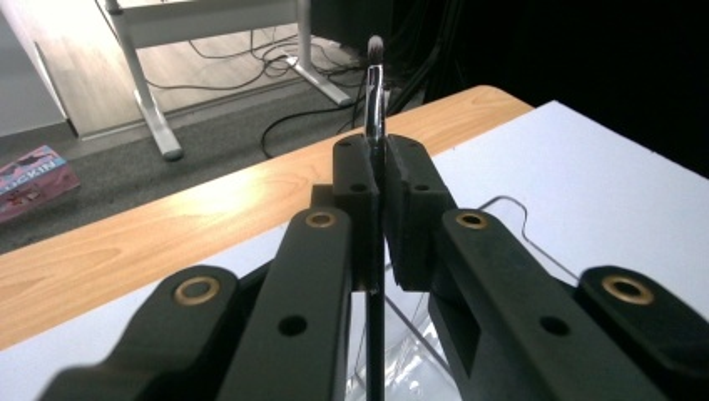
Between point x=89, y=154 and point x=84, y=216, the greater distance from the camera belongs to point x=89, y=154.
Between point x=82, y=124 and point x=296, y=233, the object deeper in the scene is point x=82, y=124.
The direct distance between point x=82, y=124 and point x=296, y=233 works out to 168.9 centimetres.
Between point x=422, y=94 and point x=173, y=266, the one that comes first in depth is point x=173, y=266.
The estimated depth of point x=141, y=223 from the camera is 30.1 centimetres.
